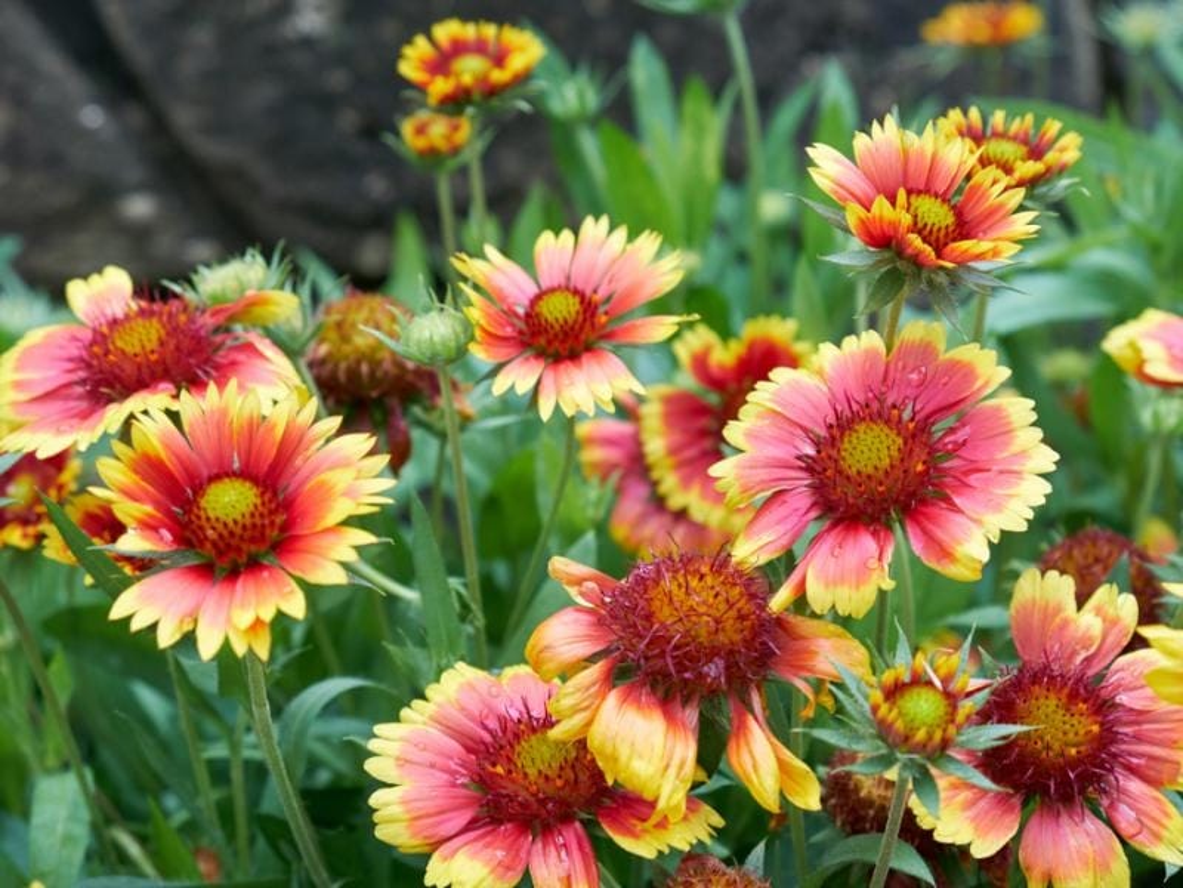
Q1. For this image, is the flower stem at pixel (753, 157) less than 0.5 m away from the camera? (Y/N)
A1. N

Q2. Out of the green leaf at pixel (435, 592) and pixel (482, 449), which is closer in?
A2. green leaf at pixel (435, 592)

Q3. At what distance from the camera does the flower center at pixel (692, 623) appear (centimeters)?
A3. 50.5

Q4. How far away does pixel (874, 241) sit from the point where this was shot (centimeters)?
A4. 52.0

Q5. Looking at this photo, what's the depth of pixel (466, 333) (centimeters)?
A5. 56.3

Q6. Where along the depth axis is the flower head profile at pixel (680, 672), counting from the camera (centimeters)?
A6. 50.4

